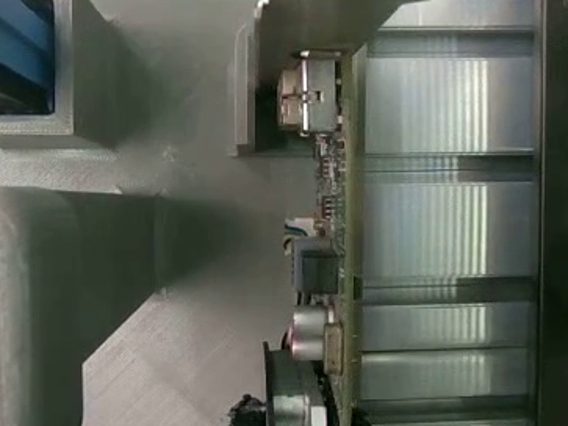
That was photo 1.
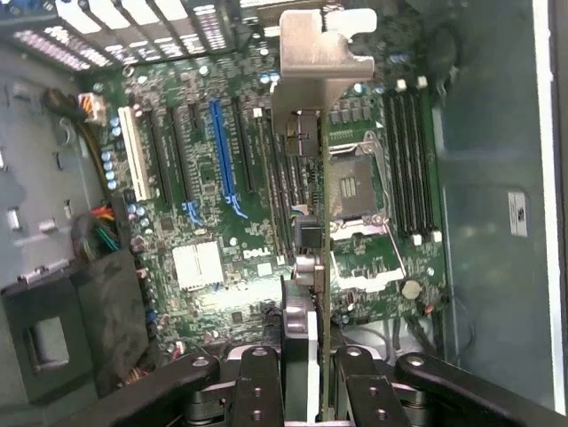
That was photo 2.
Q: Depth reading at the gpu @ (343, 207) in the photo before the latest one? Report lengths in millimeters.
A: 119mm
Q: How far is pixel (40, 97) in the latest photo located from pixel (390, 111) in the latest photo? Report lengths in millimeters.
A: 298mm
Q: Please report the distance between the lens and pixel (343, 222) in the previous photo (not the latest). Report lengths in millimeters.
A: 120mm
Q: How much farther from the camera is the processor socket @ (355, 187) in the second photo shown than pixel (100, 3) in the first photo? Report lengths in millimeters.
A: 155mm
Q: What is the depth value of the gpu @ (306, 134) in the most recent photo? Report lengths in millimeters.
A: 124mm
